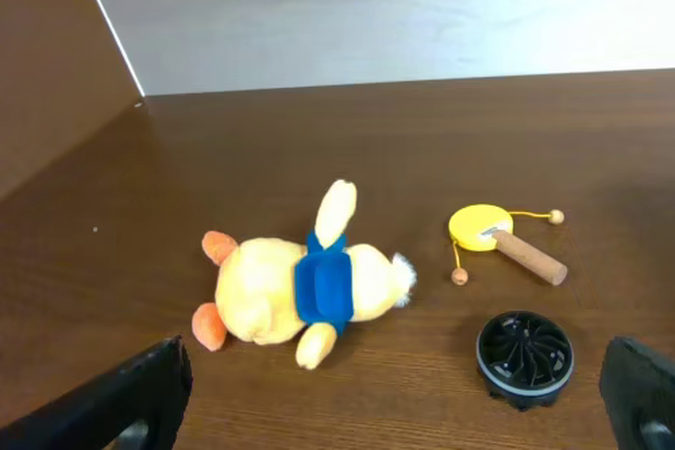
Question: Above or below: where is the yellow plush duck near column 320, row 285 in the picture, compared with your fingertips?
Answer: above

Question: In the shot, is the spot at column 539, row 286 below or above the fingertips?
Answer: above

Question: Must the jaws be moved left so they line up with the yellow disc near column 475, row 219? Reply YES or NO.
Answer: NO

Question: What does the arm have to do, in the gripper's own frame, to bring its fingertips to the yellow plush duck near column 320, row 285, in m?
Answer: left: 0.046 / down: 0.084 / forward: 0.144

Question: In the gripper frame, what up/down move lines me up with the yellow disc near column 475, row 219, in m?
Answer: down: 0.088

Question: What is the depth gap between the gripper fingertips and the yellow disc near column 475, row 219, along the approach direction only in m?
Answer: 0.237

